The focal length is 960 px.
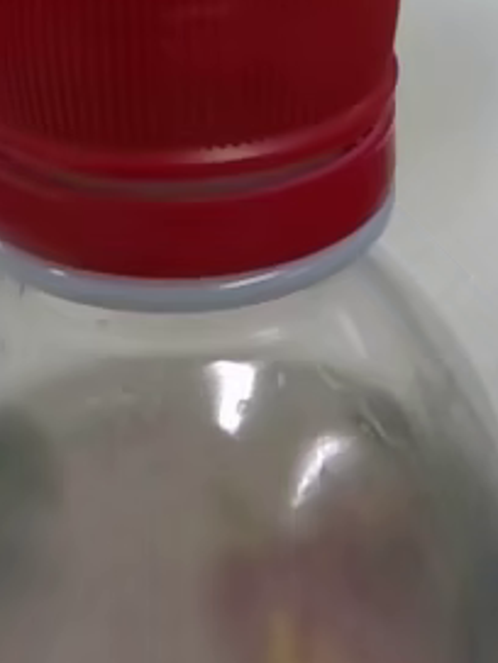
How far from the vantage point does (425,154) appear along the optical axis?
1.454ft

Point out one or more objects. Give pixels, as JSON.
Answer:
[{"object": "bottle", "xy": [191, 471]}]

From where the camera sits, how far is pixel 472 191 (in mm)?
431

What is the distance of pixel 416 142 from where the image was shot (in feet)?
1.468

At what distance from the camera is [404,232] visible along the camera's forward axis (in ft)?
1.344

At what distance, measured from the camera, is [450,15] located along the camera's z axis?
20.38 inches
